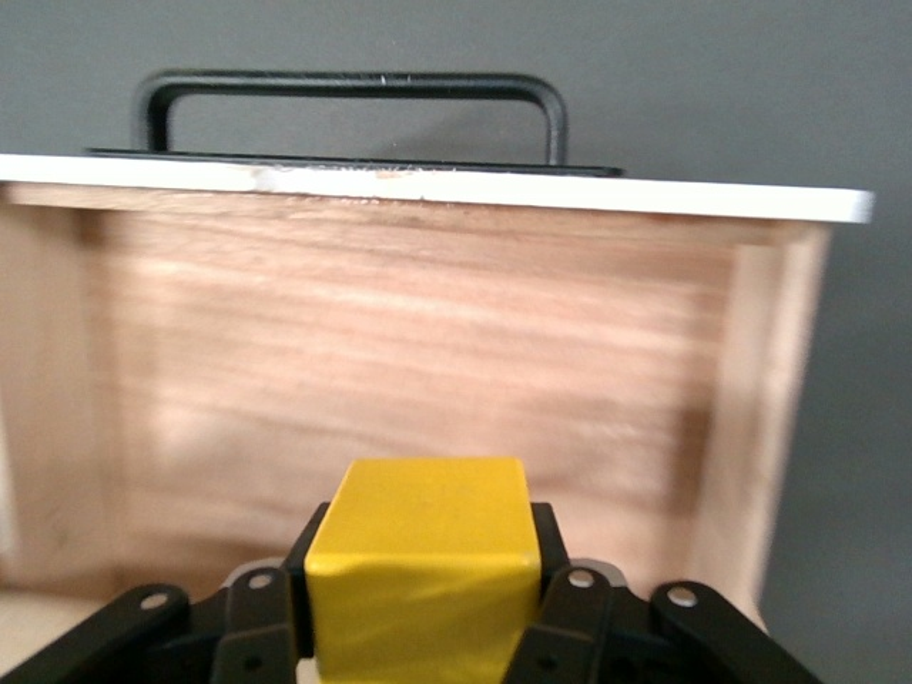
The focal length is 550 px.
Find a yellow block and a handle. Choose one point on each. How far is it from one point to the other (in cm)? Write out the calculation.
Yellow block: at (422, 563), depth ≈ 11.0 cm
Handle: at (163, 89), depth ≈ 21.4 cm
Difference across the image ≈ 18.0 cm
Depth difference = 21.4 - 11.0 = 10.4 cm
Total distance = √(difference across the image² + depth difference²) = √(18.0² + 10.4²) = 20.8 cm
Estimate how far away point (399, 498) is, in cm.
13.2
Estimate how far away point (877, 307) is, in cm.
31.9
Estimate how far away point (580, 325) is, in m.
0.249
